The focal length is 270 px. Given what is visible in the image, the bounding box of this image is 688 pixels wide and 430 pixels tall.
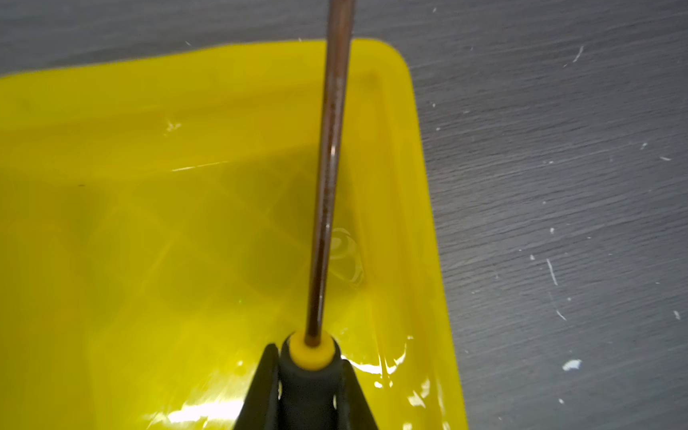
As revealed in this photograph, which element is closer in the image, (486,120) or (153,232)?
(153,232)

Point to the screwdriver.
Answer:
(329,163)

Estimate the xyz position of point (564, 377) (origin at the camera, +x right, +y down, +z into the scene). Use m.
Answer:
(0.135, 0.093, 0.173)

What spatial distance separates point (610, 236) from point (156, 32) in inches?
11.54

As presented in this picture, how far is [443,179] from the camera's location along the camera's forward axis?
16.4 cm

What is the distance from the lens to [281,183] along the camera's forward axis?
5.79 inches

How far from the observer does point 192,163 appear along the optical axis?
0.138 m

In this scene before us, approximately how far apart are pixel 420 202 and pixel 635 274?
18.7 cm

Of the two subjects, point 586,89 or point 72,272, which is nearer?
point 72,272

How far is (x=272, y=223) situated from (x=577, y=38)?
0.216 metres

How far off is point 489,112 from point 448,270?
3.65 inches

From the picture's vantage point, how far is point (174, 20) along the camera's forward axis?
0.145 metres

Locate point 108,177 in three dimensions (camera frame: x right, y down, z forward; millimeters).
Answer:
(-122, -18, 131)

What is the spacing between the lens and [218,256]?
14.2 centimetres

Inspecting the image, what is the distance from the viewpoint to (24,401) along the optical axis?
10.0 cm

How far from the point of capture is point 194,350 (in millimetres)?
140

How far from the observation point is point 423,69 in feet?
0.537

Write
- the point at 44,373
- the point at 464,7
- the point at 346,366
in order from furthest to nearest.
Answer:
the point at 464,7 > the point at 44,373 > the point at 346,366
